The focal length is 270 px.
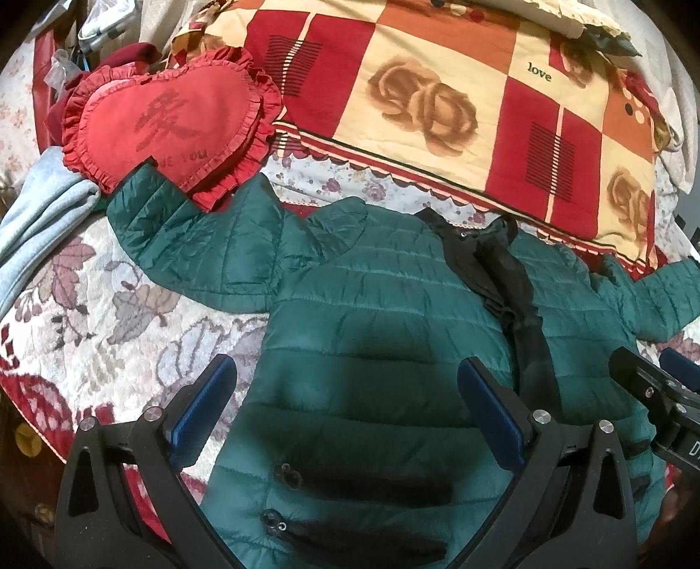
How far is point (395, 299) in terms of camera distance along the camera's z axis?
9.20 inches

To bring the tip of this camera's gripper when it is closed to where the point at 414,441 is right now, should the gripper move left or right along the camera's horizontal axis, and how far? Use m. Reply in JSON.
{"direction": "right", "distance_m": 0.043}

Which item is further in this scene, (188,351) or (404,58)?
(404,58)

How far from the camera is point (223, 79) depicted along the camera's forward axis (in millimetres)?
353

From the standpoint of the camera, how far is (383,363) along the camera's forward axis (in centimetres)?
18.8

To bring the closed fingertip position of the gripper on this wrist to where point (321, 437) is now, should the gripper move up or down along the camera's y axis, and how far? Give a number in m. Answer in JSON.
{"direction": "down", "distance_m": 0.060}

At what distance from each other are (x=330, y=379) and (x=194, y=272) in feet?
0.635

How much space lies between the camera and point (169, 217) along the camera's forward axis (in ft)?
1.134

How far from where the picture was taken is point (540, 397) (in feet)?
0.531

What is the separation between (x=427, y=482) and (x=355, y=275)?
186 millimetres

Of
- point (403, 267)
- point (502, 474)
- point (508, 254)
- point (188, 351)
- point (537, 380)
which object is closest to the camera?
point (502, 474)

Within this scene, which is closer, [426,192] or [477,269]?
[477,269]

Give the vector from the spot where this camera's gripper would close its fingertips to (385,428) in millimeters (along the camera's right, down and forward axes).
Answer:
(25, 55, 24)

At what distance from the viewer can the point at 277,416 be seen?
16.0 centimetres

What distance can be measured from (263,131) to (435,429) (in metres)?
0.496

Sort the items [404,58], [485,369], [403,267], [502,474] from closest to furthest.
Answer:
[485,369], [502,474], [403,267], [404,58]

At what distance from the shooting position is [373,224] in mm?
343

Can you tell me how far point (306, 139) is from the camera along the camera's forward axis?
0.400 m

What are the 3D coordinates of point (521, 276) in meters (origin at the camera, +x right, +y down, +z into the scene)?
(0.213, -0.013, 0.279)

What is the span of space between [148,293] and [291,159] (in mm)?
316

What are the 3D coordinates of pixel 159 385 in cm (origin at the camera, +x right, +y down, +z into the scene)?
(-17.6, 9.2, 19.7)

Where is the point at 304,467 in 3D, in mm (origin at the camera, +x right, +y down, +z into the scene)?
(-25, 110, 136)

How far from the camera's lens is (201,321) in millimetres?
254

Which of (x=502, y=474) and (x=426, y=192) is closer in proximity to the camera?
(x=502, y=474)

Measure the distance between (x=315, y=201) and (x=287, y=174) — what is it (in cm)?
7.1

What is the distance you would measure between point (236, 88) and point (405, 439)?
0.567 m

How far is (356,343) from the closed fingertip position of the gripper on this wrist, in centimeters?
7.0
